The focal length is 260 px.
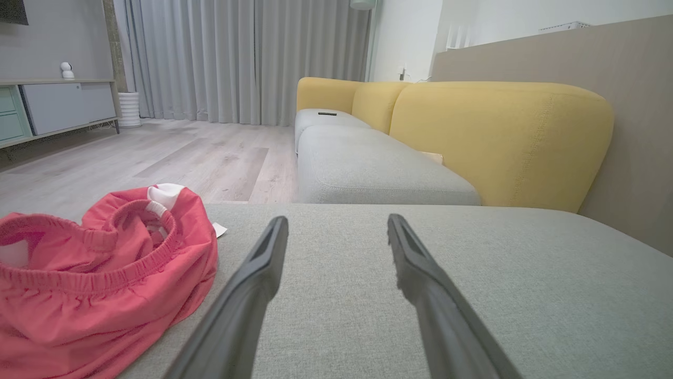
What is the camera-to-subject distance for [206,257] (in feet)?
0.88

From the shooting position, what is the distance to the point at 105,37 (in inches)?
103.55

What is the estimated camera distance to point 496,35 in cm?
157.2

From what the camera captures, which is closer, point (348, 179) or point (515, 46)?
point (348, 179)

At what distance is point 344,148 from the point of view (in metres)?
1.03

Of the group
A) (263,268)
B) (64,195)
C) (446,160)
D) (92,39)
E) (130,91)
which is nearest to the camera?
(263,268)

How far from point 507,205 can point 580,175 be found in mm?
232

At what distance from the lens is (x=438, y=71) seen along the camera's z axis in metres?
1.77

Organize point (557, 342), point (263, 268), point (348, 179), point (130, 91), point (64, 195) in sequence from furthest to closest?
point (130, 91) > point (64, 195) > point (348, 179) > point (557, 342) > point (263, 268)

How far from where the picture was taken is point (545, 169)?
0.73 metres

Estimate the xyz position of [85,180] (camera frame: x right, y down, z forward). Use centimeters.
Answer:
(-145.1, -12.0, 142.8)

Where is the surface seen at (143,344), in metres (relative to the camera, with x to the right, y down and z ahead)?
(-0.163, 0.121, 0.209)

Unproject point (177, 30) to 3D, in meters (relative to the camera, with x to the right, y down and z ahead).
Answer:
(-1.994, -2.136, 3.117)

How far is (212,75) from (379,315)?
13.059ft

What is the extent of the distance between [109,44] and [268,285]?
3.88 metres

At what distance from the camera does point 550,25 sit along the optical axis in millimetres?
1216

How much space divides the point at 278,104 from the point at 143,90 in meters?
1.78

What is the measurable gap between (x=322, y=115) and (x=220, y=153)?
0.91 metres

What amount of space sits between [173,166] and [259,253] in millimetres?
2046

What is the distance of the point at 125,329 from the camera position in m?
0.21

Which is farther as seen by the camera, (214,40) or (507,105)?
(214,40)

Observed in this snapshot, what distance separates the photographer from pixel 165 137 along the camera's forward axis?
2541 millimetres

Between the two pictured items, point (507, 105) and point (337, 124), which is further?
point (337, 124)
